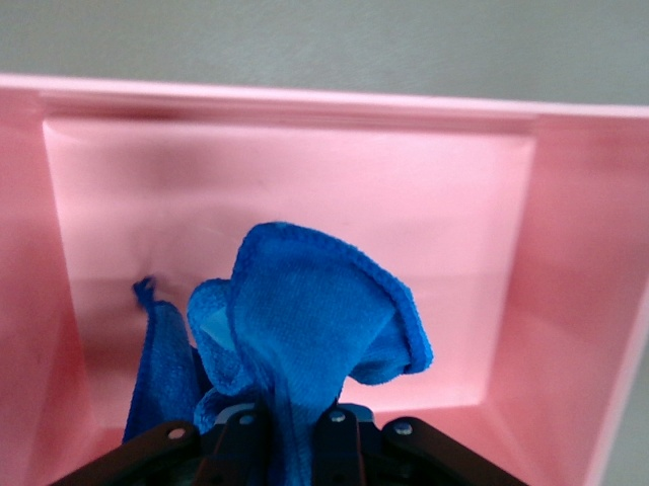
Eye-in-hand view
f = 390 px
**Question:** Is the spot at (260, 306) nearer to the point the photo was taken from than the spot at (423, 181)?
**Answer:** yes

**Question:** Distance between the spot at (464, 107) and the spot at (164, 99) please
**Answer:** 160 mm

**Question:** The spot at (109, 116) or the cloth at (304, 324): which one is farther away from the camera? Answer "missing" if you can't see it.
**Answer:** the spot at (109, 116)

